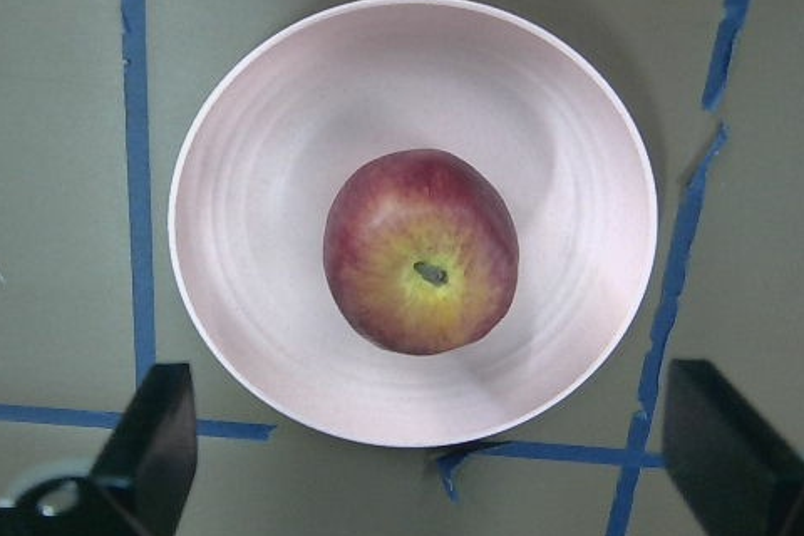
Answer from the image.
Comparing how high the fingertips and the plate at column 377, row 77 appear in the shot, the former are lower.
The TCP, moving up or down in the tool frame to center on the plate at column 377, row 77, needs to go 0.05 metres up.
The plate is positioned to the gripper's left.
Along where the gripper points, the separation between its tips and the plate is 0.17 metres.
